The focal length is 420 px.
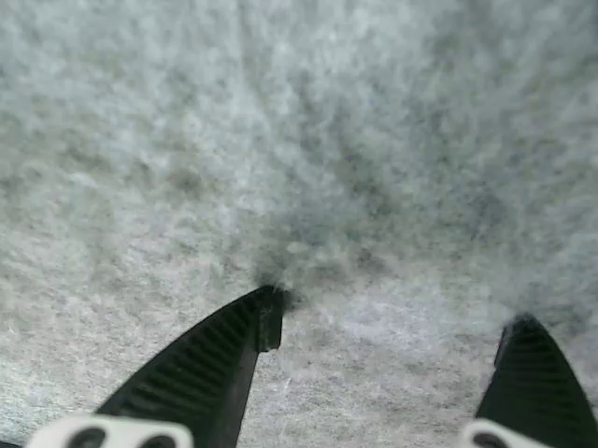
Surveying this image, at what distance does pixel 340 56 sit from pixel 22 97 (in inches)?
2.27

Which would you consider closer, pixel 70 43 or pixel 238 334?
pixel 70 43

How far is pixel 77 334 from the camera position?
0.139 meters

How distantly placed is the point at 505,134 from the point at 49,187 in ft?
0.301

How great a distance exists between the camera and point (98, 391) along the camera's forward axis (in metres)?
0.173

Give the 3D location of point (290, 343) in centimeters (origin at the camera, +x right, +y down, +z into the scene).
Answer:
(-0.5, 3.6, 12.8)

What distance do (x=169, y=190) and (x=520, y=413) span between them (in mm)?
83

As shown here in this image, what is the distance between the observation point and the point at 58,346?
0.147 metres

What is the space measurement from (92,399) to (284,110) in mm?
168

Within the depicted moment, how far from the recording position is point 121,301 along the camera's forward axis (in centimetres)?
12.2

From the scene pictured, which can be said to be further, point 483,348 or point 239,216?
point 483,348

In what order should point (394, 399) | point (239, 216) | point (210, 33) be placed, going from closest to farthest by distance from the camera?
point (210, 33)
point (239, 216)
point (394, 399)

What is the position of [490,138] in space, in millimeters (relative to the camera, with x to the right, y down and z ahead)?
(31, -14, 71)

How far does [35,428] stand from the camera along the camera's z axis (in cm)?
22.3

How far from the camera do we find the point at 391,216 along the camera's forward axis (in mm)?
86

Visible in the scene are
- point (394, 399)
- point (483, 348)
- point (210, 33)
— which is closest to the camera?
point (210, 33)

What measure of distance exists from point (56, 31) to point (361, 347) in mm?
104

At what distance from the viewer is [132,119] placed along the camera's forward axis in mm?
77

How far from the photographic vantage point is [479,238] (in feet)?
0.288

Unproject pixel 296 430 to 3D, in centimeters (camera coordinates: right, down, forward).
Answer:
(-0.5, 8.6, 17.7)

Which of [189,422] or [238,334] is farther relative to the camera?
[238,334]

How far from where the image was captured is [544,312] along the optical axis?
0.336 feet
